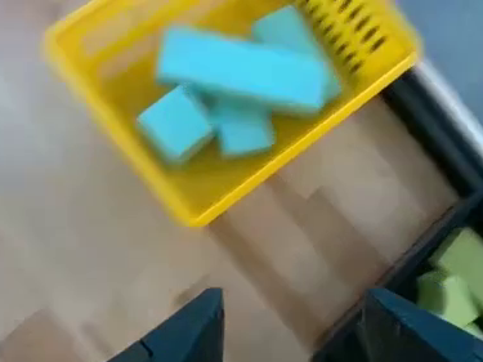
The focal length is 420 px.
If I crop the image to keep only what lies right of the gripper, will the green block at (445, 295) still be in the crop?
yes
Does a rightward nudge carry the yellow bin at (103, 40) toward the centre or away from the centre of the image?
toward the centre
To bring the green block at (445, 295) to the middle of the view, should the viewport pan left or right?
right
